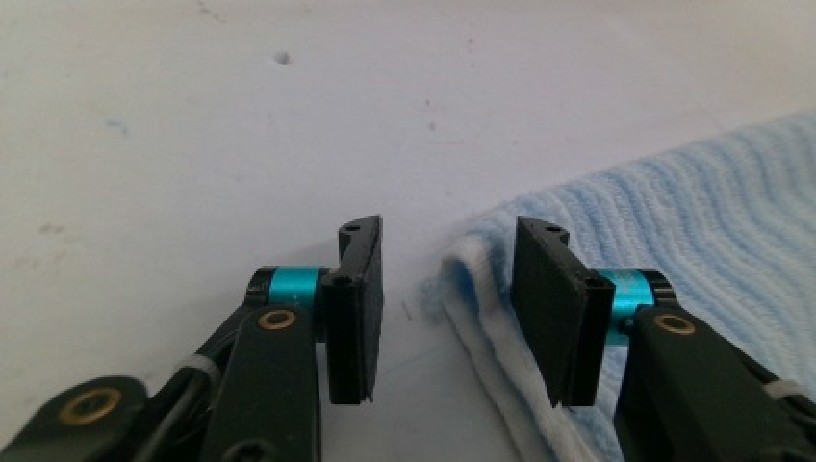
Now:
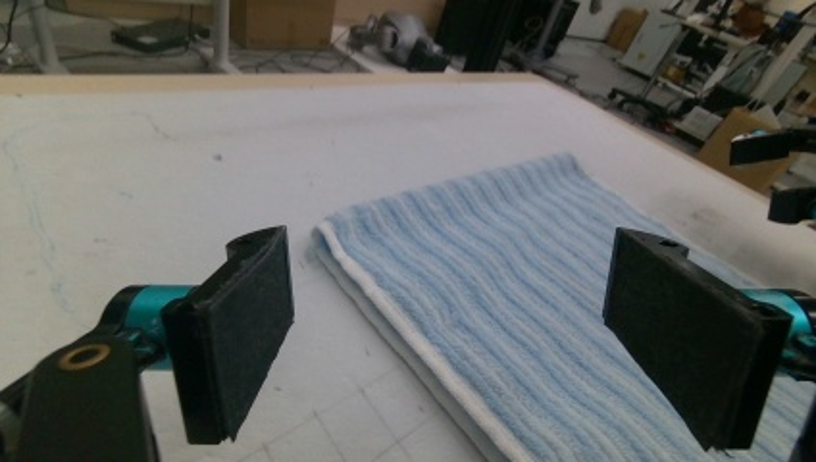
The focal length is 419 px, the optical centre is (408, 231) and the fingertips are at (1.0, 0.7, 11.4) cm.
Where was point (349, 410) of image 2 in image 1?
out of view
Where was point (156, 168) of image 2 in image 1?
[179, 73]
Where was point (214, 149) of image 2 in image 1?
[278, 41]
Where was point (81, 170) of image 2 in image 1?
[53, 69]
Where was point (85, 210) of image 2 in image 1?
[41, 156]
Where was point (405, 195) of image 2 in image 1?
[612, 182]
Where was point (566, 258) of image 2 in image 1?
out of view
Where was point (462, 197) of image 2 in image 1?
[707, 191]
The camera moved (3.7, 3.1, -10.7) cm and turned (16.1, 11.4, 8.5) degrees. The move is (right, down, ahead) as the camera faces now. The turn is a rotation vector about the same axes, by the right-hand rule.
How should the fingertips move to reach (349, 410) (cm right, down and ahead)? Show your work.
Match in image 1: out of view, so can't triangulate
Estimated depth ~ 15.5 cm
Right of the camera = (x - centre x) * depth / focal length = (349 - 408) * 15.5 / 419 = -2.2 cm
Down from the camera = (y - centre y) * depth / focal length = (410 - 231) * 15.5 / 419 = 6.6 cm
Offset = (right, down, depth) - fingertips = (-2.2, 6.6, 15.5) - (1.0, 0.7, 11.4) = (-3.2, 5.9, 4.1) cm
Would the fingertips close on that exact spot? no
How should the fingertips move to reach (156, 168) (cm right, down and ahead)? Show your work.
Match in image 1: (179, 73)
Lens distortion: small
Without the rotation = (179, 73) rotated by (-16.1, -11.4, -8.5) degrees = (59, 229)
Parallax in x = 59 - 156 = -97 px
Pixels from centre = 59 - 408 = -349 px
Depth = (focal length * move right - pixels from centre * move ahead) / parallax = (419 * 3.7 - (-349) * (-10.7)) / (-97) = (1550.3 - 3734.3) / (-97) = -2184 / (-97) = 22.5 cm
Right of the camera = (x - centre x) * depth / focal length = (156 - 408) * 22.5 / 419 = -13.5 cm
Down from the camera = (y - centre y) * depth / focal length = (168 - 231) * 22.5 / 419 = -3.4 cm
Offset = (right, down, depth) - fingertips = (-13.5, -3.4, 22.5) - (1.0, 0.7, 11.4) = (-14.5, -4.1, 11.1) cm
Would the fingertips close on that exact spot? no
